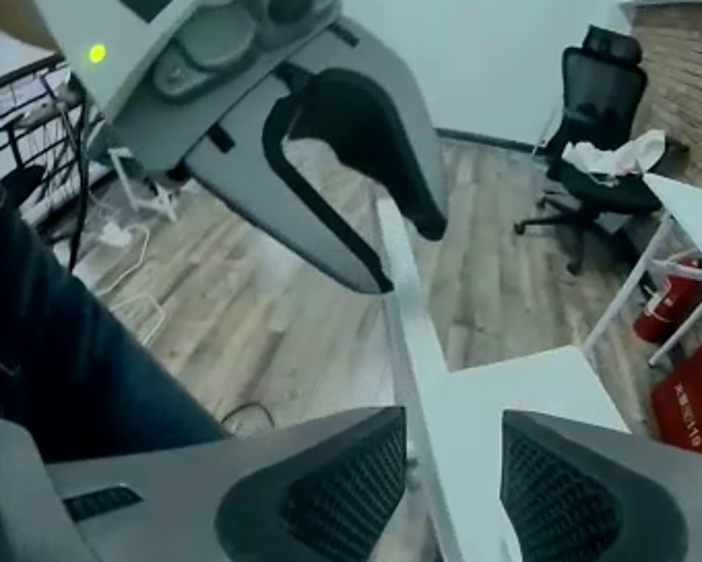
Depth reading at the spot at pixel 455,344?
The spot at pixel 455,344 sits about 110.3 centimeters away.
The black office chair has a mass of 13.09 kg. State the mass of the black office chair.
13.09 kg
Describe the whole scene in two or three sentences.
A gripper with dark textured pads reaches in from the bottom of the view, while another grey gripper with a glowing yellow-green light hangs above a white tabletop. Dark blue fabric, which looks like a trouser leg, is at the left, near some loose cables on the wood-look floor. In the background are a black office chair with white material on its seat, red firefighting equipment and a brick-patterned wall.
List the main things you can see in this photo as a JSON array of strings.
["robot grippers", "office chair", "white cloth or bag", "white table", "fire extinguisher", "red box", "cables", "wood-look floor", "brick-patterned wall", "person's leg"]
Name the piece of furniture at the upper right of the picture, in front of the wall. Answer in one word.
chair
